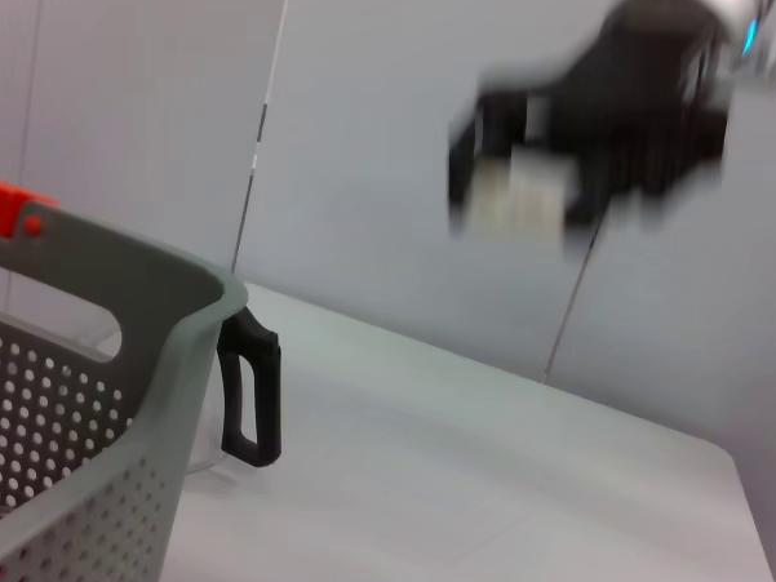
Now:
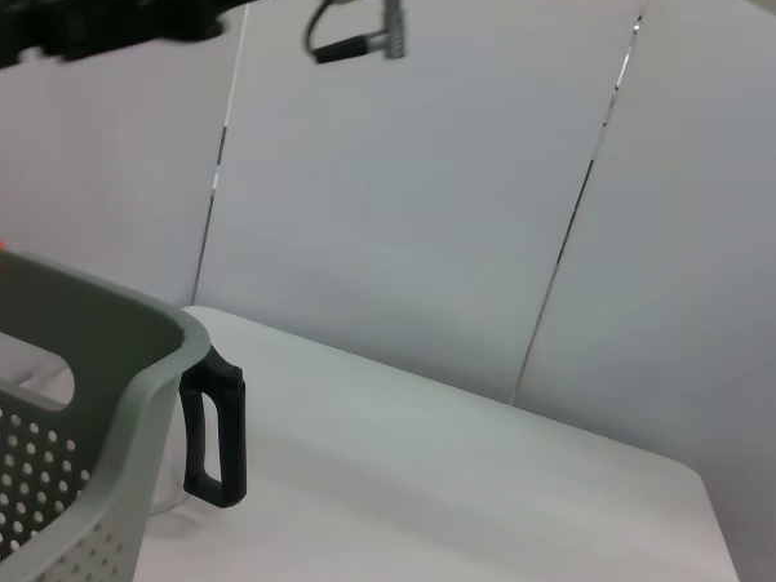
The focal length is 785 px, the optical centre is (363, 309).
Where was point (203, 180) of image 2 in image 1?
[242, 158]
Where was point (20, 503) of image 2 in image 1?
[69, 450]
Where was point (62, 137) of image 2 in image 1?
[110, 110]
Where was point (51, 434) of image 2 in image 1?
[99, 384]
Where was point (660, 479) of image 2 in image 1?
[692, 458]
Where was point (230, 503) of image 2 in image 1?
[266, 463]
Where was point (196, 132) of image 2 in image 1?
[238, 108]
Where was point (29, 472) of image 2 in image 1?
[78, 420]
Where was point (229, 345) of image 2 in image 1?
[266, 317]
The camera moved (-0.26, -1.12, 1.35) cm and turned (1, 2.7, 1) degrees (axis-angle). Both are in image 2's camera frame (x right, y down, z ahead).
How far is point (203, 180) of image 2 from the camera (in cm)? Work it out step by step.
Same point in image 1: (242, 158)
Lens distortion: small
Corrected for the turn = (242, 158) rotated by (-1, -2.7, -1) degrees = (202, 173)
Disparity in y = 173 - 180 = -7 px, too small to triangulate
Depth ≈ 86.9 cm
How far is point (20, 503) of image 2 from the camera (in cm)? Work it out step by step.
Same point in image 1: (69, 450)
Lens distortion: small
Corrected for the turn = (69, 450) rotated by (-1, -2.7, -1) degrees = (28, 473)
Disparity in y = 473 - 503 = -30 px
Pixels from centre = 473 - 309 = 164 px
Depth = (focal length × move down - pixels from centre × move ahead) / disparity = (785 × (-1.12) - 164 × 1.35) / (-30) = (-879.2 - 221.4) / (-30) = -1100.6 / (-30) = 36.7 cm
